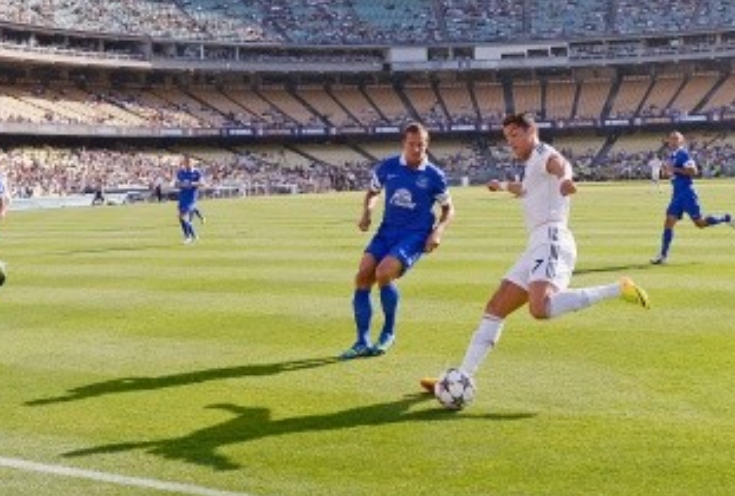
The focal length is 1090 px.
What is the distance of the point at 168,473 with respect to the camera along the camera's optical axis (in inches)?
289

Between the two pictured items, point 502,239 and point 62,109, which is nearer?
point 502,239

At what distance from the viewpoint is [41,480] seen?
7316 mm

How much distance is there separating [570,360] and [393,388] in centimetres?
196

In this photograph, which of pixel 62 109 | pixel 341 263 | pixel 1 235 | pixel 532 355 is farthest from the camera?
pixel 62 109

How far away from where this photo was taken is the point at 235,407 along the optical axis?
9.15 meters

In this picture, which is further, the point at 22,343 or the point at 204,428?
the point at 22,343

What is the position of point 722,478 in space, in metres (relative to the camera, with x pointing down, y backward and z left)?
(1.39, -6.69, -2.15)

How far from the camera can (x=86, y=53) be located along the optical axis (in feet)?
259

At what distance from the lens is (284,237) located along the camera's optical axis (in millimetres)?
27949

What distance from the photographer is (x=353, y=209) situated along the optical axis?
44.2 m

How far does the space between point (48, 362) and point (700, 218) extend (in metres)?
12.7

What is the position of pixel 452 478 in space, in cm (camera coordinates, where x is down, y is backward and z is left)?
(144, -696, -54)

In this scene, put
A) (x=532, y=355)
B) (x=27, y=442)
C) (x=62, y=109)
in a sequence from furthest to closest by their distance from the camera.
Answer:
(x=62, y=109), (x=532, y=355), (x=27, y=442)

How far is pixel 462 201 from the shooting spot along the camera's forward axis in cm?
4866

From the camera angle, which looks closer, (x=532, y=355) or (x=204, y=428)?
(x=204, y=428)

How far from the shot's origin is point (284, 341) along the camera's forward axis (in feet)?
40.3

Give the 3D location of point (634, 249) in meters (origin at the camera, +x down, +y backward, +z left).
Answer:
(0.02, -21.62, -5.30)

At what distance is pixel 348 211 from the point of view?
42160 millimetres

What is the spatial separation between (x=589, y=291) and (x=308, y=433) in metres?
2.77

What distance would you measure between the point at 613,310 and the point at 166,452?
720 centimetres

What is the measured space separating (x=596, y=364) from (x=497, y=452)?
3.09 m

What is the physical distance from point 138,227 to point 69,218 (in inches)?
401
